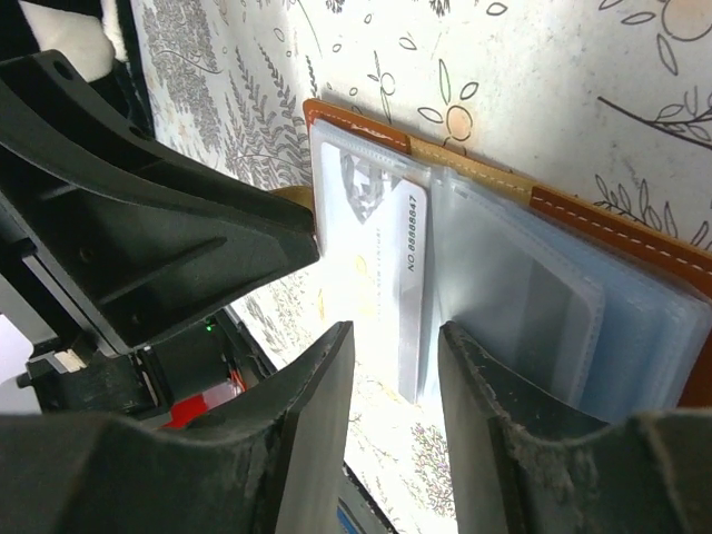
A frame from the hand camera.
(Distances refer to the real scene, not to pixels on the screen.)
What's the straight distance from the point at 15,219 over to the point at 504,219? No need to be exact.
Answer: 146 millimetres
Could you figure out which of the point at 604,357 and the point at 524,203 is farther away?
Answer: the point at 524,203
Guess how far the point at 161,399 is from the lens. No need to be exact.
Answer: 414 millimetres
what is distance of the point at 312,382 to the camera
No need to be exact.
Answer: 95 millimetres
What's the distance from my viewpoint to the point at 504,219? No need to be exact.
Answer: 106 millimetres
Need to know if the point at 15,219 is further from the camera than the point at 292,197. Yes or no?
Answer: no
